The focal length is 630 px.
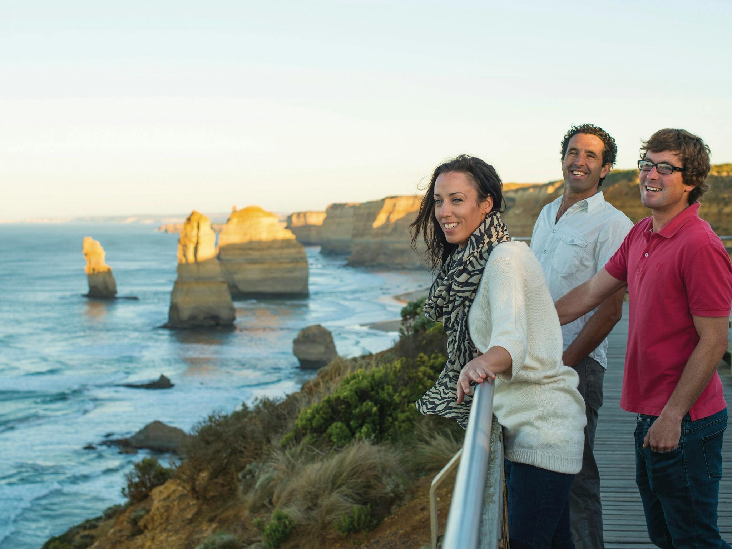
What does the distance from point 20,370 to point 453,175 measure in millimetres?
36377

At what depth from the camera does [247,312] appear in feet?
167

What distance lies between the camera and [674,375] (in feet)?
7.05

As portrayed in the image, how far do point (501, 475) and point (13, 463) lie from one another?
21138mm

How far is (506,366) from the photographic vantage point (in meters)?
1.75

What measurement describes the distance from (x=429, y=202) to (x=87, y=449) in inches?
803

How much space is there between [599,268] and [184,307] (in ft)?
143

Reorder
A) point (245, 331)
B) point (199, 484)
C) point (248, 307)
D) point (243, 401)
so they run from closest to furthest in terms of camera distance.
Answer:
point (199, 484) → point (243, 401) → point (245, 331) → point (248, 307)

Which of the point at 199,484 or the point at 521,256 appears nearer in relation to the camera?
the point at 521,256

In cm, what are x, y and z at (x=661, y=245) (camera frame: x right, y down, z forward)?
(102, -10, 218)

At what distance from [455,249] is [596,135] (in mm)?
1301

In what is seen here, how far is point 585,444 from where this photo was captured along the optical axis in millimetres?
2652

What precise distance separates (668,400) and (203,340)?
130 ft

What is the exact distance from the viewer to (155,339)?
41.3 metres

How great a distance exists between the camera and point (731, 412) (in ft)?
18.2

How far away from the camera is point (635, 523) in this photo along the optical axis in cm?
369

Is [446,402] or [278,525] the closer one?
[446,402]

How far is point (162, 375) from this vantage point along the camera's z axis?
28516 millimetres

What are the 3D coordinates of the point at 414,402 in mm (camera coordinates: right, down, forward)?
(557, 1479, 7289)

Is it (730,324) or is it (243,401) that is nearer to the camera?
(730,324)

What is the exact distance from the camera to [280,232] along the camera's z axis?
57.1 m

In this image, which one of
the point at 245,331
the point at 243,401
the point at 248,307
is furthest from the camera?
the point at 248,307

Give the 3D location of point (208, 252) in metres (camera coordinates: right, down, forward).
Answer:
(-11.07, -1.55, 44.38)
